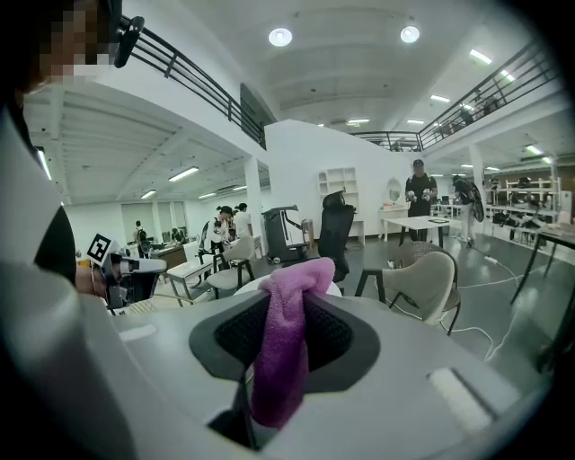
If I'm looking through this camera, how far away is the spot at [261, 212]?
3.30 m

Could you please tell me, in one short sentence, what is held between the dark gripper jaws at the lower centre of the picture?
It is a purple cloth.

How far apart, point to point, are the spot at [305, 214] and the purple cloth at [286, 341]?
3.78 m

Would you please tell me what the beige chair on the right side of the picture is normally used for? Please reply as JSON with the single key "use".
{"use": "sitting on"}

What's the depth of the purple cloth at [286, 341] in this frame?
0.09 m

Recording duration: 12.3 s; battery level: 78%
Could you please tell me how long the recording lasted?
12.3 s

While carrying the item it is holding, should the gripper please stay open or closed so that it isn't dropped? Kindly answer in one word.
Closed

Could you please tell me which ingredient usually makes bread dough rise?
Yeast

